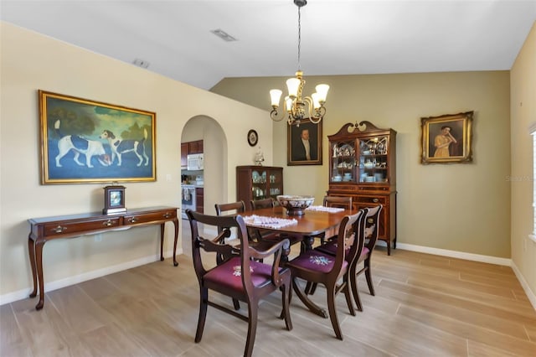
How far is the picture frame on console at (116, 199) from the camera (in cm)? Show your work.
Opposite edges: (114, 185), (114, 214)
Actual size ≈ 32.1 cm
Apparent size = 214 − 185 = 29 px
Focal length ≈ 260 px
Distance = focal length × actual size ÷ apparent size = 260 × 32.1 ÷ 29 = 287.8 cm
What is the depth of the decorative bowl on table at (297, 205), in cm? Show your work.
Opposite edges: (276, 198), (314, 200)
Actual size ≈ 36.4 cm
Apparent size = √((314 − 276)² + (200 − 198)²) = 38 px
Distance = focal length × actual size ÷ apparent size = 260 × 36.4 ÷ 38 = 249.1 cm
